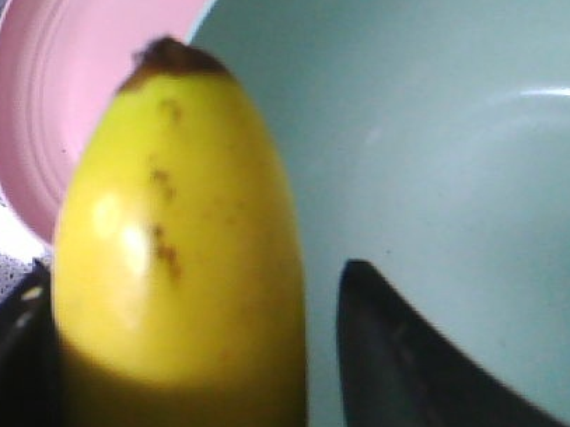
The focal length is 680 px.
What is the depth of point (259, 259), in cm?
9.2
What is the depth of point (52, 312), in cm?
10.0
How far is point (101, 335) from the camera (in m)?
0.090
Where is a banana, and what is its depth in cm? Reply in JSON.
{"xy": [178, 314], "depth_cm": 8.8}
